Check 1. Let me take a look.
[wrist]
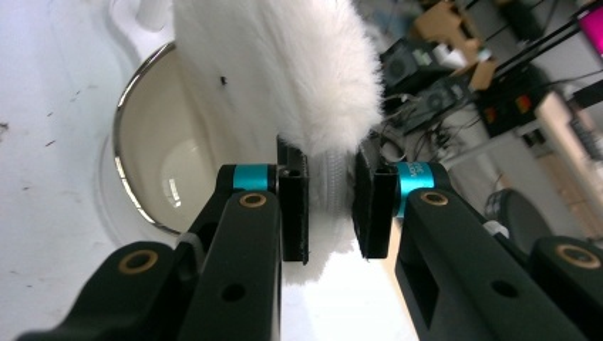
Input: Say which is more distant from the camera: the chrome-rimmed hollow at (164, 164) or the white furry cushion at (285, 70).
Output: chrome-rimmed hollow
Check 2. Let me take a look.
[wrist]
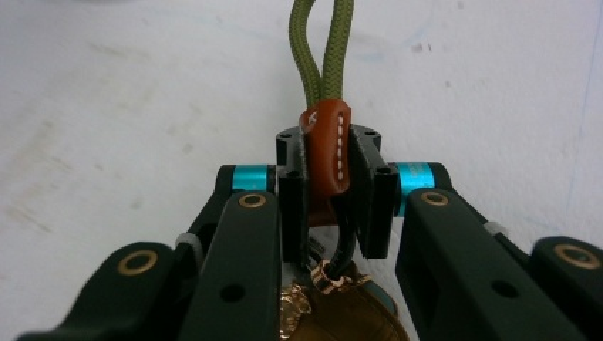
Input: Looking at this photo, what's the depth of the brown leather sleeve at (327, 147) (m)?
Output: 0.10
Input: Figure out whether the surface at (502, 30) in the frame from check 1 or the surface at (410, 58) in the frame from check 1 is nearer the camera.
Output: surface at (410, 58) in the frame from check 1
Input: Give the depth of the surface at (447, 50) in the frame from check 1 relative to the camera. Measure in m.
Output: 1.48
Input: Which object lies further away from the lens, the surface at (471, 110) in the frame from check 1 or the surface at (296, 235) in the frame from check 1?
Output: surface at (471, 110) in the frame from check 1
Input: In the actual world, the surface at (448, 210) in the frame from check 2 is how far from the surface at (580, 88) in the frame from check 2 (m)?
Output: 0.11
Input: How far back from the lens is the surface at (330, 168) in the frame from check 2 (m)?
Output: 0.10
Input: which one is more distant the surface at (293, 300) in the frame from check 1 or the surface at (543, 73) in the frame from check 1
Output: surface at (543, 73) in the frame from check 1
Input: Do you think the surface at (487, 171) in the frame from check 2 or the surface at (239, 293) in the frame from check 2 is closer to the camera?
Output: surface at (239, 293) in the frame from check 2
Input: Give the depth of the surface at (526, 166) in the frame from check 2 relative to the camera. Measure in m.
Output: 0.11
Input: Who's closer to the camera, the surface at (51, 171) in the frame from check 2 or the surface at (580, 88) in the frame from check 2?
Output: surface at (580, 88) in the frame from check 2
